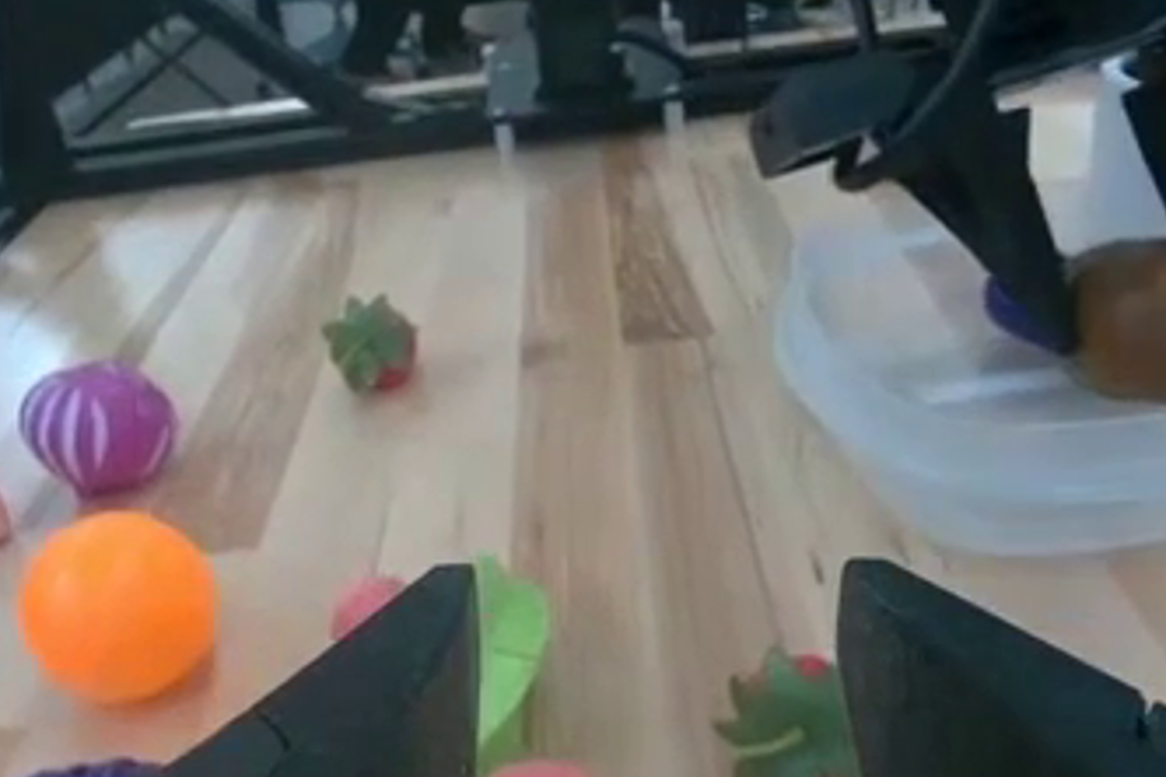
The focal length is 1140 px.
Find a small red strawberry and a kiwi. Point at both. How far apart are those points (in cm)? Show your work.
Small red strawberry: pixel (376, 334), depth: about 45.9 cm
Kiwi: pixel (1160, 295), depth: about 31.4 cm
Offset in the image plane: about 24.0 cm
Depth offset = 45.9 - 31.4 = 14.5 cm
Straight-line distance = sqrt(offset in the image plane^2 + depth offset^2) = sqrt(24.0^2 + 14.5^2) = 28.0 cm
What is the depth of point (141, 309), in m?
0.58
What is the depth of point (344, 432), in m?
0.44
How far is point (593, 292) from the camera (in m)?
0.52
